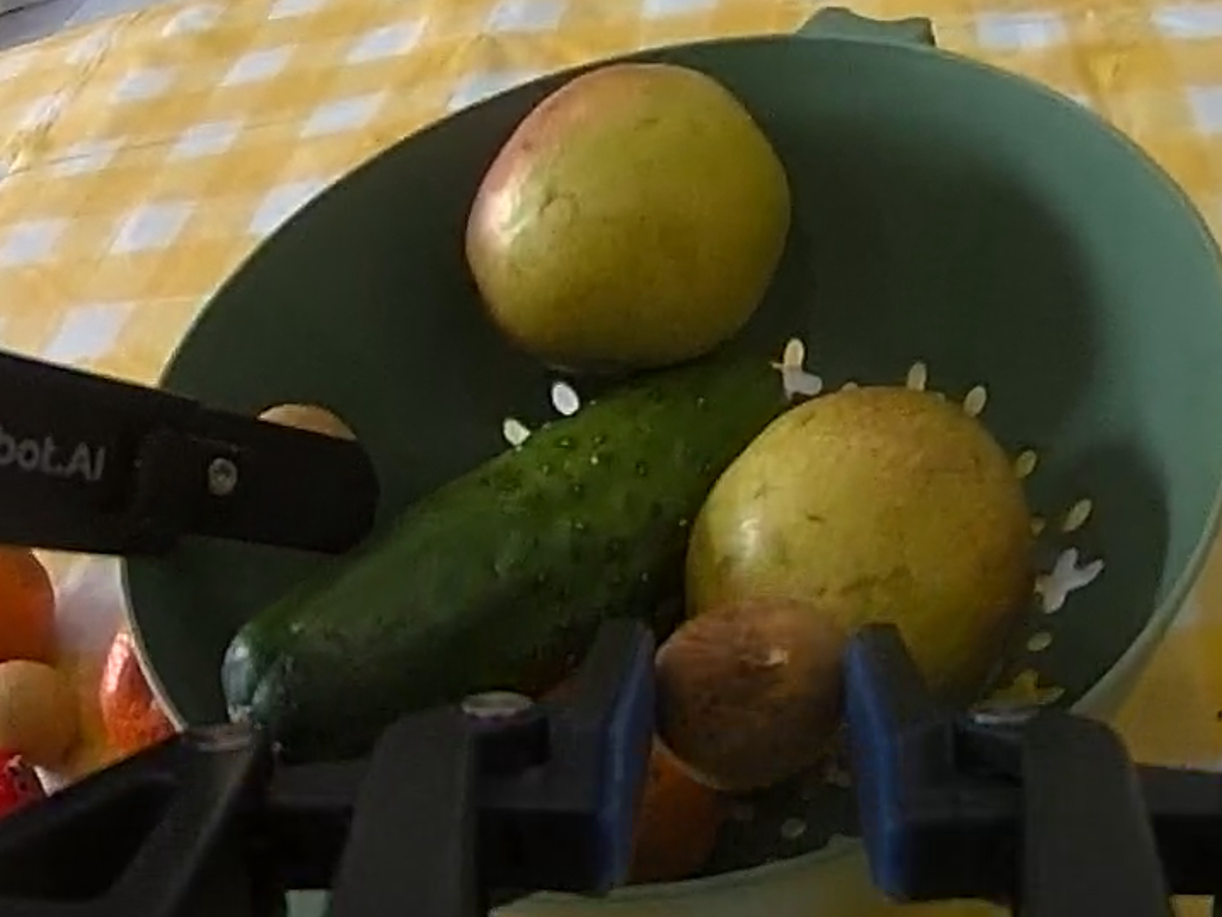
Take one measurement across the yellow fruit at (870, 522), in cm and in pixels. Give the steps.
Real size ≈ 5.5 cm
Edges: (726, 473), (1029, 577)
Size in the image = √((1029 - 726)² + (577 - 473)²) = 320 px
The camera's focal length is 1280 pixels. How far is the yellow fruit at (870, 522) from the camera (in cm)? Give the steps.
Distance from the camera = focal length · real size / size in the image = 1280 · 5.5 / 320 = 22.0 cm
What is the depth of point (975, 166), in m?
0.267
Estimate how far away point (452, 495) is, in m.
0.211
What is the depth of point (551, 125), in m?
0.252
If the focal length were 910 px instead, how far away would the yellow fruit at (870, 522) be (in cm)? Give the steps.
Distance from the camera = focal length · real size / size in the image = 910 · 5.5 / 320 = 15.6 cm
